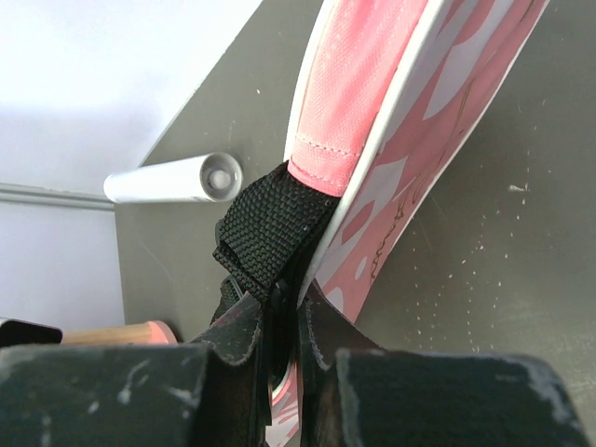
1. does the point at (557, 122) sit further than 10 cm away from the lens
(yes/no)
Yes.
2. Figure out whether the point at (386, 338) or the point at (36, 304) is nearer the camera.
The point at (386, 338) is nearer.
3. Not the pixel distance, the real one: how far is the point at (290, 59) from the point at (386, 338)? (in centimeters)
It comes to 34.3 cm.
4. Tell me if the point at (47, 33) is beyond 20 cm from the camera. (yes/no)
Yes.
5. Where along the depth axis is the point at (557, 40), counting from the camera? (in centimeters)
It's about 24.9 cm away.
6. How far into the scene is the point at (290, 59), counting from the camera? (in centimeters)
44.9 cm from the camera.
